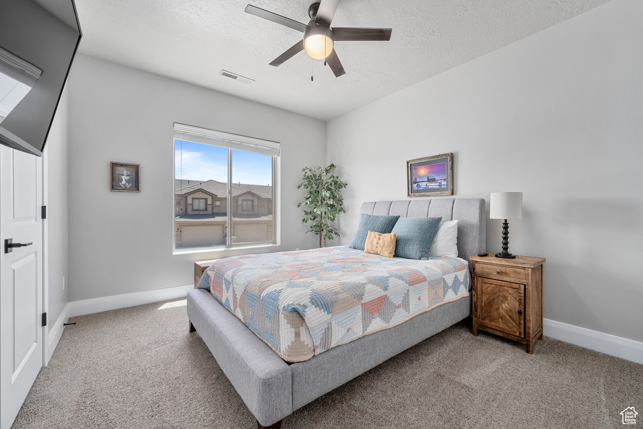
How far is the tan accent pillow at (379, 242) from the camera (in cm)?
283.6
